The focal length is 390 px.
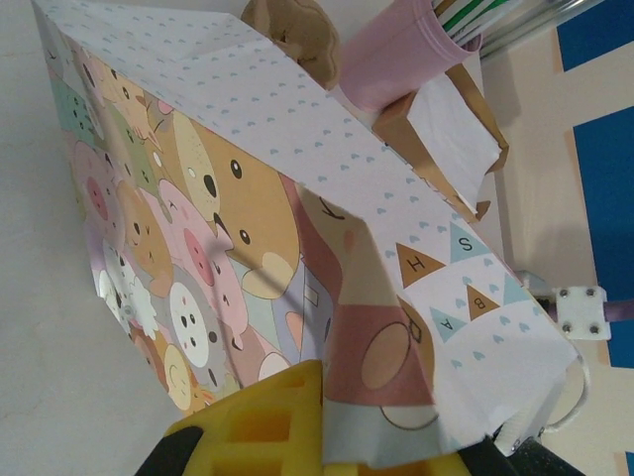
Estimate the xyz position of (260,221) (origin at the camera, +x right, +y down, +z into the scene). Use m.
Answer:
(-0.018, -0.005, 0.123)

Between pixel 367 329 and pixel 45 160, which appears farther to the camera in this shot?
pixel 45 160

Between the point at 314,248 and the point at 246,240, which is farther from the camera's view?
the point at 246,240

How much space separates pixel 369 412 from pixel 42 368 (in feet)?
1.021

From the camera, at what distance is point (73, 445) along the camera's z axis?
28.5 cm

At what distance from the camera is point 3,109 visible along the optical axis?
11.59 inches

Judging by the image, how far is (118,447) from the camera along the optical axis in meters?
0.302

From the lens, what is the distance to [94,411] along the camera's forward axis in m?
0.297

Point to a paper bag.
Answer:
(248, 198)

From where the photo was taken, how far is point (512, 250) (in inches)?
30.20

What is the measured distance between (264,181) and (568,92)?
81.0 cm

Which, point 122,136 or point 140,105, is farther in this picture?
point 122,136

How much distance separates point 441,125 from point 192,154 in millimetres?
547

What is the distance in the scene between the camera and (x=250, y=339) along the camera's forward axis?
0.148m

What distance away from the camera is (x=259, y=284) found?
0.437ft

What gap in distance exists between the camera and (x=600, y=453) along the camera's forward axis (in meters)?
0.621

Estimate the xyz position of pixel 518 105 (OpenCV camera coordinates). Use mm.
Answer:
(410, -269, 789)

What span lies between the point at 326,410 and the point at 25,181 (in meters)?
0.329
